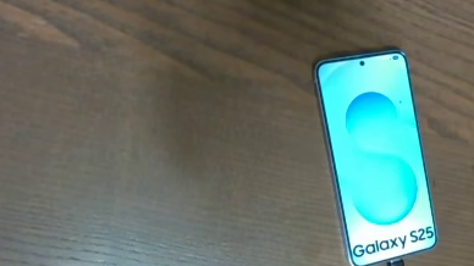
Okay, and how long is the phone? In centimeters, please. -> 15
Compute the depth of the phone in camera coordinates. In centimeters, please. -> 27
